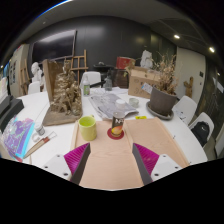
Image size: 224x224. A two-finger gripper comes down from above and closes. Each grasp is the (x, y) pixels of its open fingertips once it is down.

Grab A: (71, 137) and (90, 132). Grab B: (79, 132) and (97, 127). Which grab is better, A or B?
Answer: B

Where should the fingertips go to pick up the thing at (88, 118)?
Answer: [[78, 127], [97, 125]]

